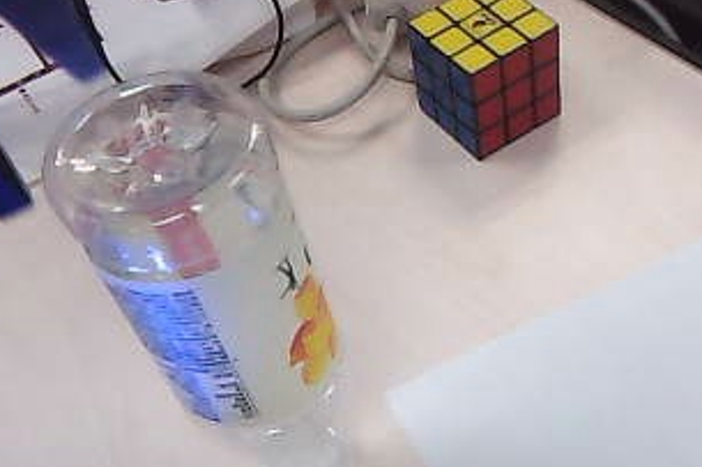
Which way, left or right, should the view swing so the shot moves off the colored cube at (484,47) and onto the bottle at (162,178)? Left.
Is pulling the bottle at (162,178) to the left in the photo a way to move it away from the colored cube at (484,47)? Yes.
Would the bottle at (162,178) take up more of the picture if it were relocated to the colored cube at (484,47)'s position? No.
